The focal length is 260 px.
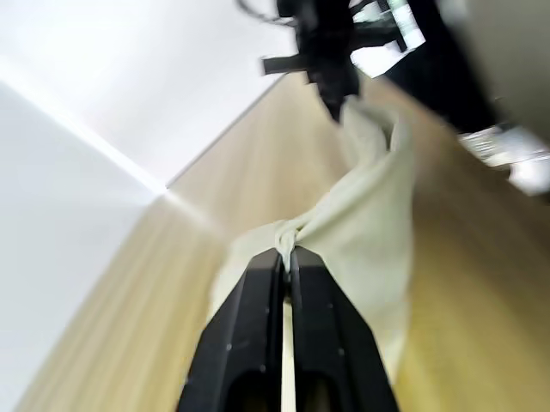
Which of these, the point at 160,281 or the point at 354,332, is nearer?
the point at 354,332

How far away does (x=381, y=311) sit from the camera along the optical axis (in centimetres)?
16.2

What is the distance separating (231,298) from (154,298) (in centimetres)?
41.8

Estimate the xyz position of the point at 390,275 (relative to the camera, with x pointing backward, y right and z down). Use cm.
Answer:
(-17.5, 7.5, 3.5)

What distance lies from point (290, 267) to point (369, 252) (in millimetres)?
88

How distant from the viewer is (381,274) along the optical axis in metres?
0.166

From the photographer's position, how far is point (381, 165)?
6.14 inches

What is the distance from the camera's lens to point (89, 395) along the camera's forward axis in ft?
1.161

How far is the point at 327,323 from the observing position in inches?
2.38

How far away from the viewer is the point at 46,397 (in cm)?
43.1

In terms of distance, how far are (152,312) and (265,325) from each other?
403 millimetres

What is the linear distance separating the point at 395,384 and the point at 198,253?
13.87 inches

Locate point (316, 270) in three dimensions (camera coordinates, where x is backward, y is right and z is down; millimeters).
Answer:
(-76, 11, 14)

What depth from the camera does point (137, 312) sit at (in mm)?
426

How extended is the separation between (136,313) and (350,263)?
0.412 meters

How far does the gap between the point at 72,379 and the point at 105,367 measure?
0.100 m

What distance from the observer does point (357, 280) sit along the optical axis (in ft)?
0.501

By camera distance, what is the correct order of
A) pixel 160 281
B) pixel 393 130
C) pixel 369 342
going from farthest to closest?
pixel 160 281, pixel 393 130, pixel 369 342

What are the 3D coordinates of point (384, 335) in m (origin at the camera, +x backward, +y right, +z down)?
(-0.159, 0.064, 0.069)

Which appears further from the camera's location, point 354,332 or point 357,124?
point 357,124

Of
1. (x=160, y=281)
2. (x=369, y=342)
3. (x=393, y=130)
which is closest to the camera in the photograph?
(x=369, y=342)

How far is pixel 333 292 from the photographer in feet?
0.227
